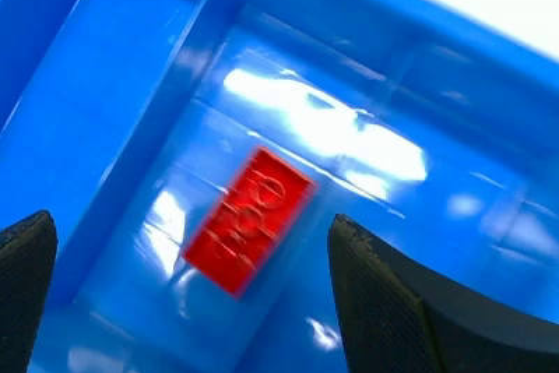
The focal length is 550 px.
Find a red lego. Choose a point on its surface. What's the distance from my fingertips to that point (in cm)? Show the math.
Where the fingertips would meet: at (189, 227), depth ≈ 14.9 cm
Red lego: at (248, 221), depth ≈ 25.0 cm
Ahead = object depth − fingertip depth = 25.0 − 14.9 = 10.1 cm
Right of the fingertips ≈ 2.2 cm
Down from the fingertips ≈ 0.9 cm
Total distance = √(ahead² + right² + down²) = √(10.1² + 2.2² + 0.9²) = 10.4 cm
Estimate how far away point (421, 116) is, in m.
0.27
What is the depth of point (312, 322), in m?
0.27
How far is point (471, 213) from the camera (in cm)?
26.1
